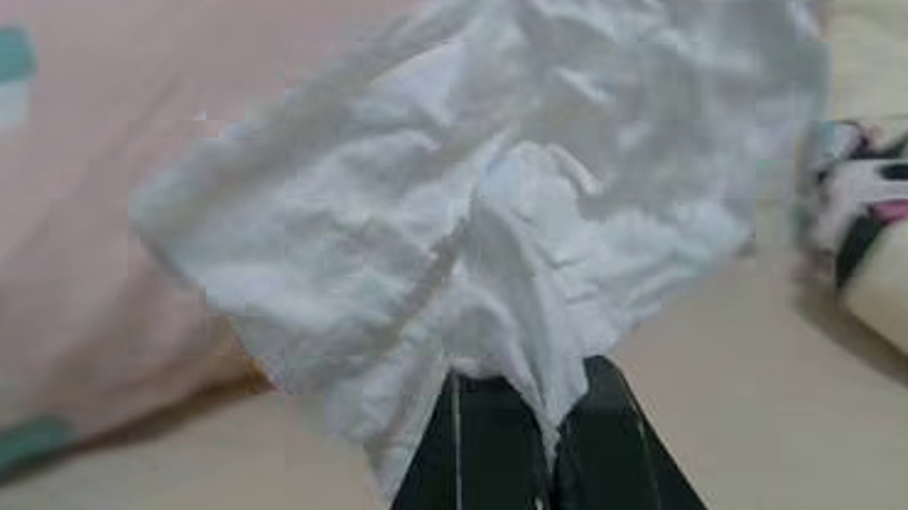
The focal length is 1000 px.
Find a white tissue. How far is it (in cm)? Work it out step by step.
Position in the image: (499, 187)
Edge pixels: (430, 1), (656, 307)
Span in pixels = √((656 − 430)² + (307 − 1)²) = 380 px
Actual span ≈ 4.4 cm
Depth = focal length × actual span ÷ span in pixels = 1000 × 4.4 ÷ 380 = 11.6 cm
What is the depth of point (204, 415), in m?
0.31
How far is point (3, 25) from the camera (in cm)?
29.3
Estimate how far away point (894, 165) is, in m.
0.42
